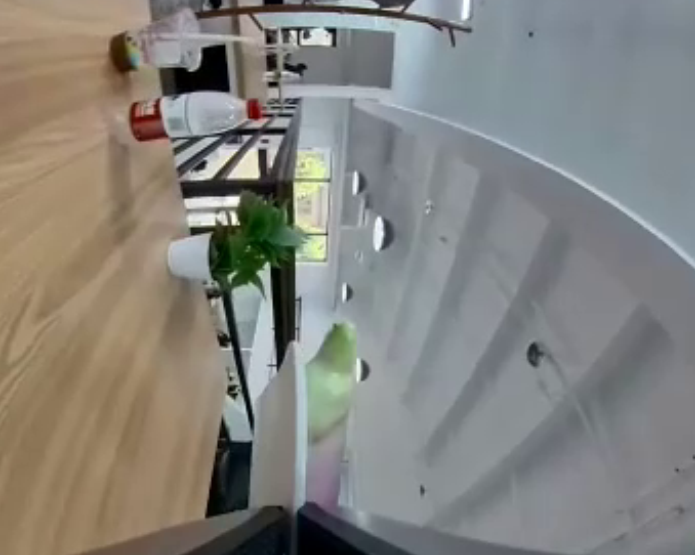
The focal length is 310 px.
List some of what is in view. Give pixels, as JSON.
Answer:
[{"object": "green stem", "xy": [337, 379]}, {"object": "plate", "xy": [275, 422]}]

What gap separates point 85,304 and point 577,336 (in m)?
3.336

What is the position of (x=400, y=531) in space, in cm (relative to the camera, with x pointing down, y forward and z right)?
(7.3, 7.2, 1.9)

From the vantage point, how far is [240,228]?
0.566m

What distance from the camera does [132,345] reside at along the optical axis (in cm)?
41.3

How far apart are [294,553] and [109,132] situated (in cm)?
53.4

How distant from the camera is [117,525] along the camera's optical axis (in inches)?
10.79

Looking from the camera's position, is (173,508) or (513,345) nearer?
(173,508)

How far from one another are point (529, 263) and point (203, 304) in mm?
3459

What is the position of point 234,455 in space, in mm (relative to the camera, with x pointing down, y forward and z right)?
(876, 1290, -550)

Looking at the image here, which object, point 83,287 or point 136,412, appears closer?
point 83,287

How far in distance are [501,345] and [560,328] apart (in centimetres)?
95.4

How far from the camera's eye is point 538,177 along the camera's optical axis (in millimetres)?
1402

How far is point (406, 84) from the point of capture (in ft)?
14.266

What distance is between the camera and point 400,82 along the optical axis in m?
4.339

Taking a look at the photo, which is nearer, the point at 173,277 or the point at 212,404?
the point at 173,277

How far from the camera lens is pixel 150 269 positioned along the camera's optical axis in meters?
0.497

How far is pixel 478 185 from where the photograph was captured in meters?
4.257
